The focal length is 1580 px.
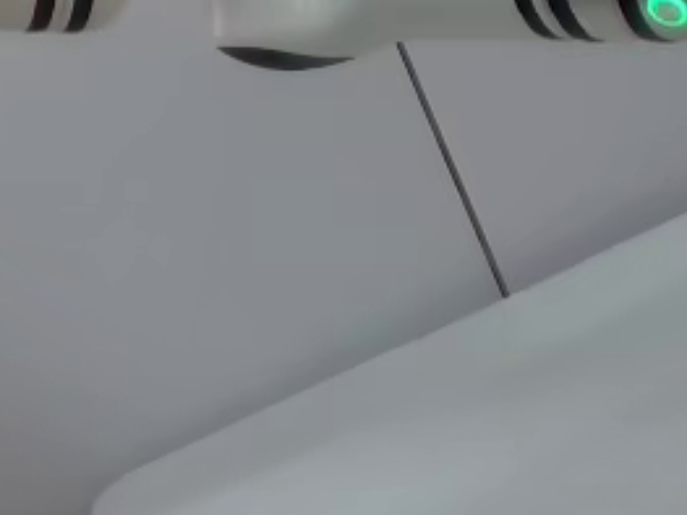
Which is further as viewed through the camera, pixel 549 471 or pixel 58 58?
pixel 58 58

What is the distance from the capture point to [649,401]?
65.6 centimetres

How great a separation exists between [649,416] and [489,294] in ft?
0.789

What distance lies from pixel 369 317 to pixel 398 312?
1.6 centimetres

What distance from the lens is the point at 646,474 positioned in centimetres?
59.5

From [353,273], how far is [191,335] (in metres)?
0.093

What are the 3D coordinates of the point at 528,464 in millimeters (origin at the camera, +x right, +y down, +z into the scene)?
(76, 85, 646)

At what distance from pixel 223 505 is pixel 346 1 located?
0.300 meters

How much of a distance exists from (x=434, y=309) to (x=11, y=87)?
0.251 meters

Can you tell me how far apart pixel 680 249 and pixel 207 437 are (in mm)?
269

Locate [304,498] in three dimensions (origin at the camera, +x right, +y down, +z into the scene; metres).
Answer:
(-0.018, 0.108, 0.710)

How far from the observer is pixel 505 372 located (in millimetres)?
752

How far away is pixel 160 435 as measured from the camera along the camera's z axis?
0.849 m

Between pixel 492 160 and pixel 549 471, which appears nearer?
pixel 549 471

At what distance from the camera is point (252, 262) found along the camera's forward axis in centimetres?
84.4

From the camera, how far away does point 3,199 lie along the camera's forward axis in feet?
2.670

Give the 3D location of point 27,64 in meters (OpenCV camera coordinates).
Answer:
(-0.157, -0.096, 0.805)

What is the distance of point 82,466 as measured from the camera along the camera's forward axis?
844 millimetres

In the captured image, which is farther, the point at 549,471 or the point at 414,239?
the point at 414,239

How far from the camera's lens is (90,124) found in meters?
0.816

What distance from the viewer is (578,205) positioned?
34.43 inches
